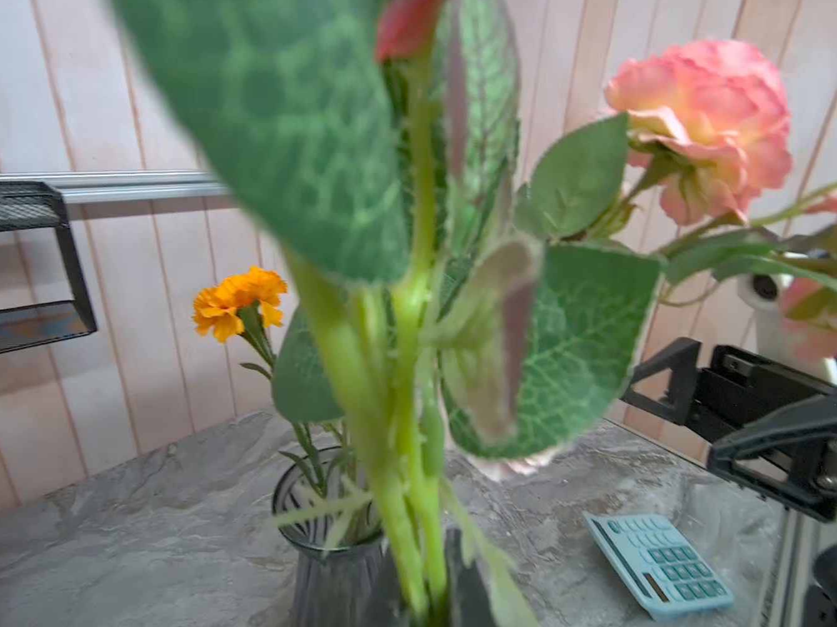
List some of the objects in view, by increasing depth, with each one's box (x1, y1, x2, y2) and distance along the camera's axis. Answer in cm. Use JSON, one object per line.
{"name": "orange flower", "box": [193, 267, 288, 342], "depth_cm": 30.1}
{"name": "light blue calculator", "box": [584, 513, 733, 621], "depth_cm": 47.7}

